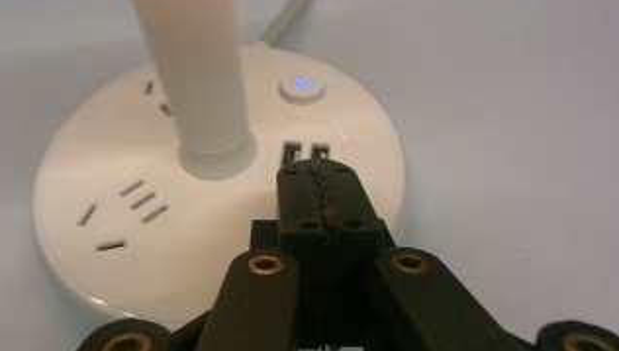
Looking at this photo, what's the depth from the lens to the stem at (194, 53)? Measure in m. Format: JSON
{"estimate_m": 0.097}
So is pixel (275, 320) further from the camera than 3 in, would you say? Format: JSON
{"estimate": false}
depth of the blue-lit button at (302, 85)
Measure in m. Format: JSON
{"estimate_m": 0.152}
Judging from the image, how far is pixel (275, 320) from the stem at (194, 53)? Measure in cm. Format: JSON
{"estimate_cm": 6.5}
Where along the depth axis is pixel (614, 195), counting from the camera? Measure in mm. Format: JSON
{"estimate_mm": 165}
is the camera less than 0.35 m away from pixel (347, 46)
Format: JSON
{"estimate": true}
